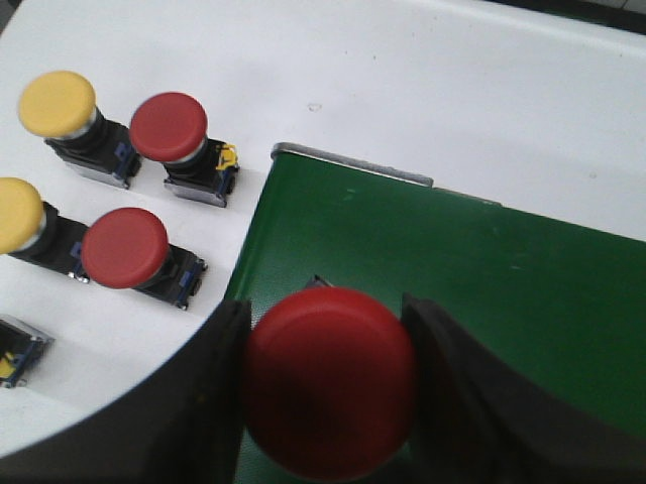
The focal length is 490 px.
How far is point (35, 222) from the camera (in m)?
0.23
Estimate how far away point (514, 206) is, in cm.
30.3
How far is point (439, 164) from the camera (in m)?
0.31
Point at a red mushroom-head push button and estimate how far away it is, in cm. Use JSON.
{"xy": [329, 396], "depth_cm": 10.2}
